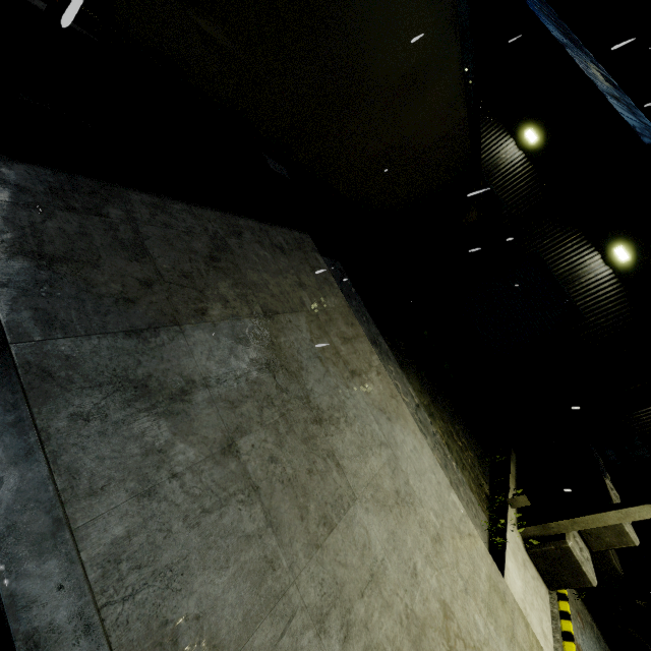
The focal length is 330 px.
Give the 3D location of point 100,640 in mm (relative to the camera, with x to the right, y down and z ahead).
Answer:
(-1218, 1702, 1760)

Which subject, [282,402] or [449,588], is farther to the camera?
[449,588]

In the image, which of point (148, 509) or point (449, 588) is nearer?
point (148, 509)

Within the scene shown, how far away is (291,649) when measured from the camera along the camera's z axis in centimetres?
247

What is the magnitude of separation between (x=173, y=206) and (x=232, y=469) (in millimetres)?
3159

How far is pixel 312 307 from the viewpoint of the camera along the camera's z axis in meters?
5.31

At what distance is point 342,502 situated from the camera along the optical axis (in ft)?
11.9

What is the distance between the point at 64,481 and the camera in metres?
2.00

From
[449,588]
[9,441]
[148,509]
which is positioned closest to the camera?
[9,441]

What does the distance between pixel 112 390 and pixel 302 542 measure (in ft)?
6.98

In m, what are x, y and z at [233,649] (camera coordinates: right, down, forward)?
(-0.62, 2.19, 2.20)

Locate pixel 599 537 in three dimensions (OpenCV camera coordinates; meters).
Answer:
(6.23, 4.82, 7.40)

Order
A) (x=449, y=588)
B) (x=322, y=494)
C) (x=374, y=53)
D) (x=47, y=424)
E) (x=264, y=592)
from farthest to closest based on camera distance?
(x=449, y=588) > (x=374, y=53) > (x=322, y=494) > (x=264, y=592) > (x=47, y=424)

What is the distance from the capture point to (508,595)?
17.3ft

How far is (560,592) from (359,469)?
698cm

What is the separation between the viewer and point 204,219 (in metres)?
4.38

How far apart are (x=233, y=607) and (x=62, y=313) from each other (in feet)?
8.19

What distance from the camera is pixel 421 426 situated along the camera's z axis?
7484 millimetres

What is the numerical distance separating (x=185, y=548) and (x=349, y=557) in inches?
69.9

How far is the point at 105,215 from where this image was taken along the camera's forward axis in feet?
10.6

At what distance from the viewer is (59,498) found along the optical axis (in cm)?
193

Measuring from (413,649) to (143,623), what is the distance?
2.85m

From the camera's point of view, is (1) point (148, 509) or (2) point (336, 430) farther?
(2) point (336, 430)
